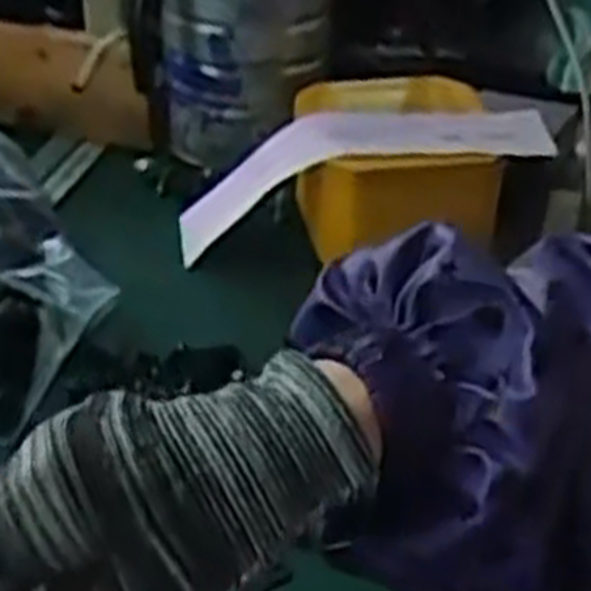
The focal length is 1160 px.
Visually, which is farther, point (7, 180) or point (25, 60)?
point (25, 60)

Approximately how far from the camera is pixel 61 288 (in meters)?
0.545

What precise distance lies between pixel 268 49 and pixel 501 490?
17.06 inches

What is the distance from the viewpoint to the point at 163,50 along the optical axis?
2.306ft

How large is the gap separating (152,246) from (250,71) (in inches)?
4.75

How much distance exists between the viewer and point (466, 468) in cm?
31.1

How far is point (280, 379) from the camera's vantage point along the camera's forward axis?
0.317 metres

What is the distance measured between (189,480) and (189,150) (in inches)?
17.89

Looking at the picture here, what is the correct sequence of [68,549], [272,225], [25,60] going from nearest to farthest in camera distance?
[68,549] < [272,225] < [25,60]

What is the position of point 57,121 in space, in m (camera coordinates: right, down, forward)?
(-0.152, -0.110, 0.755)

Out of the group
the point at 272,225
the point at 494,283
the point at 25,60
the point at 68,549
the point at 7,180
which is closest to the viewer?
the point at 68,549

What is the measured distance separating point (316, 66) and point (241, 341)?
0.208m

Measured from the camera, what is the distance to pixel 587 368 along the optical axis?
31.8cm

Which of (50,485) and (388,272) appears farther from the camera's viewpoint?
(388,272)

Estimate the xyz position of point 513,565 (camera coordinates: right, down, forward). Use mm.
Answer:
(64, 79, 336)

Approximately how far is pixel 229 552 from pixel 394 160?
0.342 meters

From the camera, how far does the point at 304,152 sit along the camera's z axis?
624 millimetres

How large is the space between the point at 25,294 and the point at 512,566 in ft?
0.964

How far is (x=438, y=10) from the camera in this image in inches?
33.51

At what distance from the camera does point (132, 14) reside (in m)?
0.705

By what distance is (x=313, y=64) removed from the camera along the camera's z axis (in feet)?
2.302

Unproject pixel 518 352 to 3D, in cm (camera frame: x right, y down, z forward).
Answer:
(6.0, 1.5, 31.0)
